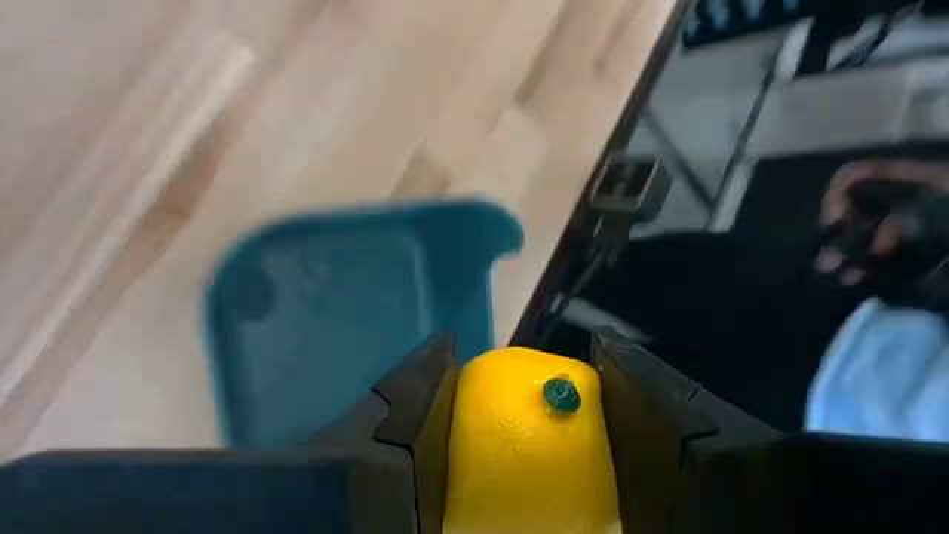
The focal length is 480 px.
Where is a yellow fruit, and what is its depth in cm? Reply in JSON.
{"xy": [527, 429], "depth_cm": 8.4}
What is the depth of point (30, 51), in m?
0.182
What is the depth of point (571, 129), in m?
0.357
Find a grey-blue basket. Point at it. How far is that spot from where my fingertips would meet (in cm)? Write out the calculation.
Where the fingertips would meet: pixel (522, 355), depth ≈ 11.0 cm
Grey-blue basket: pixel (349, 312), depth ≈ 27.0 cm
Ahead = object depth - fingertip depth = 27.0 - 11.0 = 16.0 cm
Right of the fingertips ≈ -8.2 cm
Down from the fingertips ≈ 0.4 cm
Distance = √(ahead² + right² + down²) = √(16.0² + (-8.2)² + 0.4²) = 18.0 cm
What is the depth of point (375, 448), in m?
0.056
